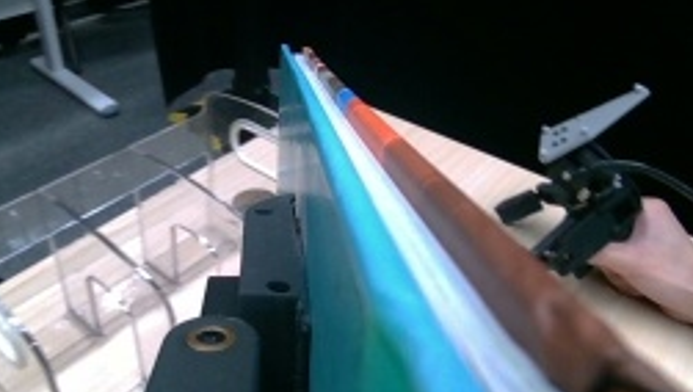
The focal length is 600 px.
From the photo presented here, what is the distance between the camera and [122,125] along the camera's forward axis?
183.0 cm

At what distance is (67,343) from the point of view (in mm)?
435

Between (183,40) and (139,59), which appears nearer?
(183,40)

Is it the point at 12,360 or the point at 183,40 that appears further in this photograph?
the point at 183,40

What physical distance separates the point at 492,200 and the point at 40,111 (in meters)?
1.68

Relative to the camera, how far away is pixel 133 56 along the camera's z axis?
2.24m

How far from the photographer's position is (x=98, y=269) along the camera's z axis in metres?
0.46

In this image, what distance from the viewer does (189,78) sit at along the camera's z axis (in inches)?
66.30

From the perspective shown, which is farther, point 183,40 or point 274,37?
point 274,37

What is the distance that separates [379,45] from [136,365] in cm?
123.4

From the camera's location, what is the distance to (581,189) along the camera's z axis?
503 millimetres

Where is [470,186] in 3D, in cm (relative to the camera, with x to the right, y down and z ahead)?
(13.1, -1.0, 66.4)

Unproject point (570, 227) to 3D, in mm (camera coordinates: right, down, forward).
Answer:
(176, 26, 499)

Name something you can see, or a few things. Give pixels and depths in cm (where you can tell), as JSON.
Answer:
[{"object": "book", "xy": [410, 285]}, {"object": "rack", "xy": [92, 258], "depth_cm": 44.7}]

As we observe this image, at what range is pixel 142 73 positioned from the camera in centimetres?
213.4

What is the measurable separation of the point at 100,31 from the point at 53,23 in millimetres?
426

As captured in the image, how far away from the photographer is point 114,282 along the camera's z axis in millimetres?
472

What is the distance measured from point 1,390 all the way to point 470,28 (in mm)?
1159
